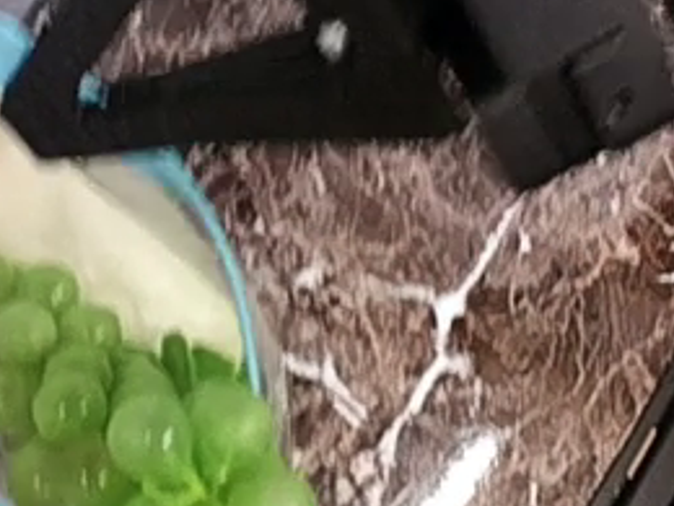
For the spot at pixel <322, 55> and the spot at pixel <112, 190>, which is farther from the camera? The spot at pixel <112, 190>.
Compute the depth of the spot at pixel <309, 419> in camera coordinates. Approx. 367 millimetres.
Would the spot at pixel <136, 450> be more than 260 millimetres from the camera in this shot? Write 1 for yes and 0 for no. 0
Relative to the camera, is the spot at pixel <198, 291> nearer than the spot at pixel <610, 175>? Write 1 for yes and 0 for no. 1
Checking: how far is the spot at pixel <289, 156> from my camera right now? Approx. 403 millimetres.
